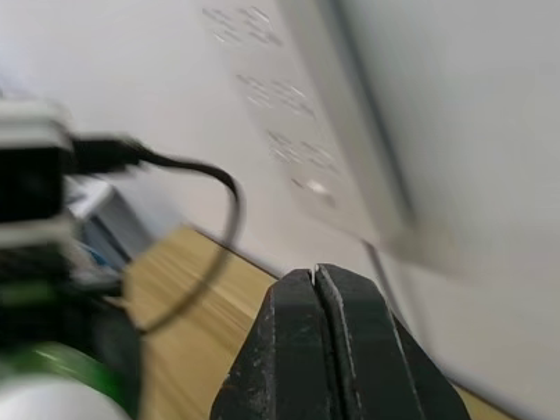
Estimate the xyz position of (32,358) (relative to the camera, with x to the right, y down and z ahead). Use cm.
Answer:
(-8.7, 5.2, 18.6)

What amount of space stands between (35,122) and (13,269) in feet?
0.193

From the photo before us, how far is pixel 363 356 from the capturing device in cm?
6.8

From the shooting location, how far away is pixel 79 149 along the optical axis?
0.229m

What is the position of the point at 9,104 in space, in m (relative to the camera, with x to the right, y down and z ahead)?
(-0.108, -0.042, 0.215)

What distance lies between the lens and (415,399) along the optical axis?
6.4 centimetres

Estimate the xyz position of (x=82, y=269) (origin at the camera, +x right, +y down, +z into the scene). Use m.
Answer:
(-0.083, 0.025, 0.225)

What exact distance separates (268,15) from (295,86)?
0.041 m

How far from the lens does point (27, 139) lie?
206 millimetres

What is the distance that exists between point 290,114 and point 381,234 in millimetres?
92

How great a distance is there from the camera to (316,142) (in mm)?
315

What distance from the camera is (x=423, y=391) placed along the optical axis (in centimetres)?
6.6

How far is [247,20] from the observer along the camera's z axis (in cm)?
28.0

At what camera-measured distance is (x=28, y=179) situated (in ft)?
0.697

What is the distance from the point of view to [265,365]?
6.9 cm
